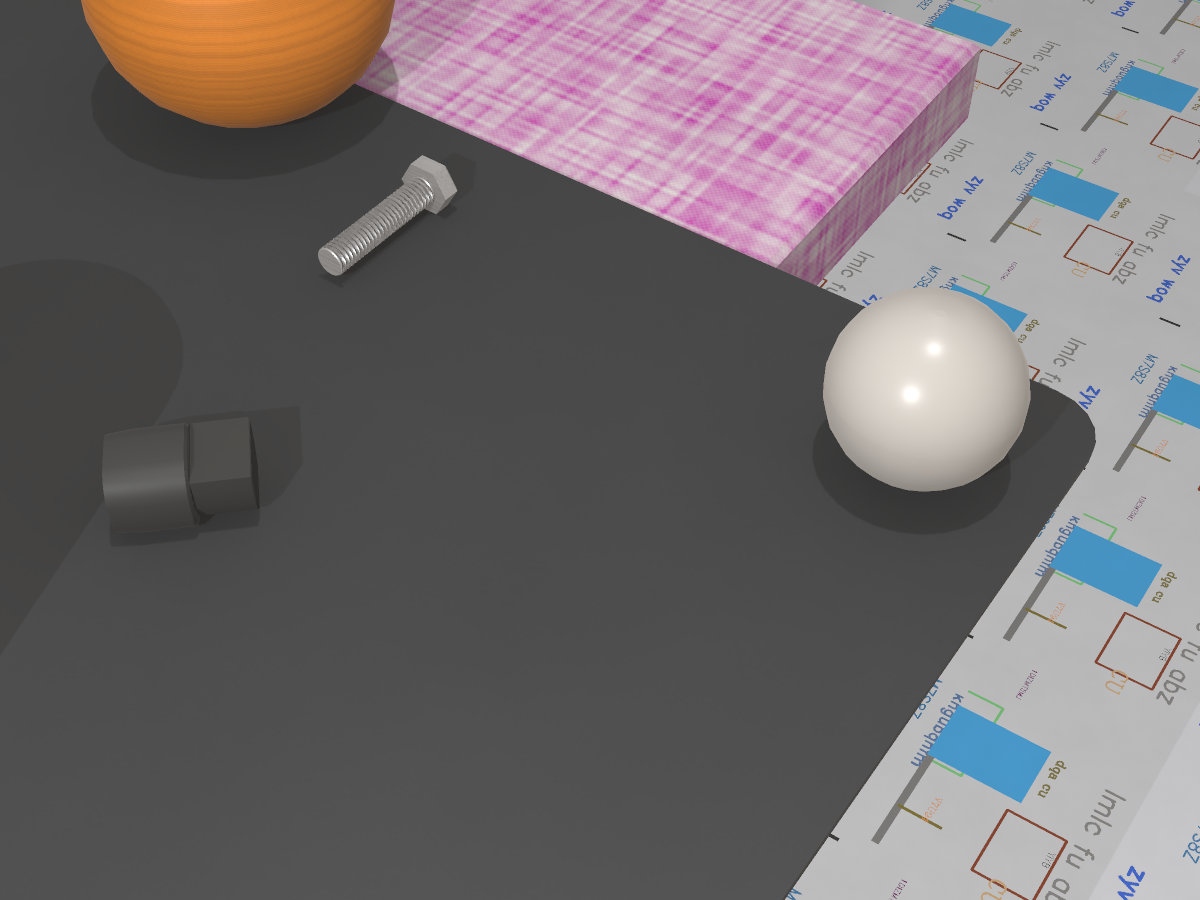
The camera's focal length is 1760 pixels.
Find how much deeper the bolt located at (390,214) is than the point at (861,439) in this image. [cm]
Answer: 7.0 cm, approximately.
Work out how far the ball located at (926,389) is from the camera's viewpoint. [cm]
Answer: 34.8 cm from the camera.
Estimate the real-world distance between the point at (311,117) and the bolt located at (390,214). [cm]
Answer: That's roughly 5.9 cm.
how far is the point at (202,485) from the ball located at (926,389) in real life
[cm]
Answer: Best guess: 14.8 cm.
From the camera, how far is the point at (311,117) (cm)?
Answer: The camera is 47.1 cm from the point at (311,117).
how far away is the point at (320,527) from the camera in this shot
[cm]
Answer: I'd estimate 37.1 cm.
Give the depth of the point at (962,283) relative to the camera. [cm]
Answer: Depth: 147.3 cm.
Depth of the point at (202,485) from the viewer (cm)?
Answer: About 35.9 cm.
